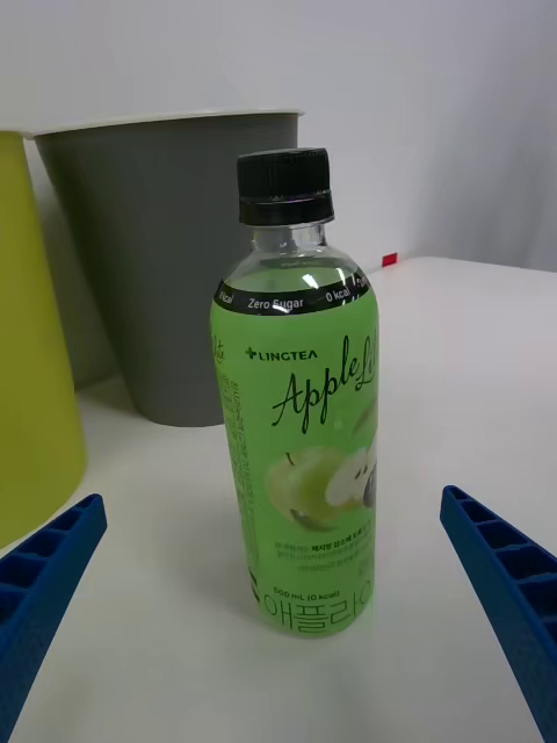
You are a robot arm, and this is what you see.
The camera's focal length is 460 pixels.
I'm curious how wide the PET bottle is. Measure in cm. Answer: 6.0 cm
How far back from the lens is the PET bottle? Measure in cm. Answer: That's 15.6 cm.
